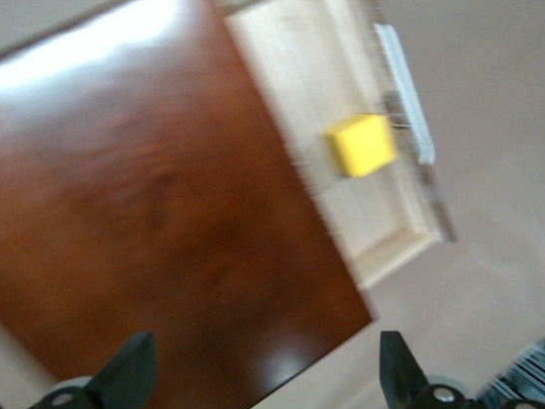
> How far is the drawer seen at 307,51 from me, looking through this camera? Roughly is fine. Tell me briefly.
The depth is 40 cm.
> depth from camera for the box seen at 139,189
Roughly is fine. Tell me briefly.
The camera is 29 cm from the box seen at 139,189.
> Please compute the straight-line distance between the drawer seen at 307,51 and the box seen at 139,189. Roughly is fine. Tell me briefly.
Best guess: 23 cm.
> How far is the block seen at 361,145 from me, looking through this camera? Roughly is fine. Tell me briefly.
Close to 40 cm.
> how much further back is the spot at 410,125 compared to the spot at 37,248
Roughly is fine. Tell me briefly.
Roughly 10 cm.
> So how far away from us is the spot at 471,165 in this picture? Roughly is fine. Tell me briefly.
Maybe 63 cm.
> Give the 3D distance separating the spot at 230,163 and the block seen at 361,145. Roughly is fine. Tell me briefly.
About 16 cm, straight-line.
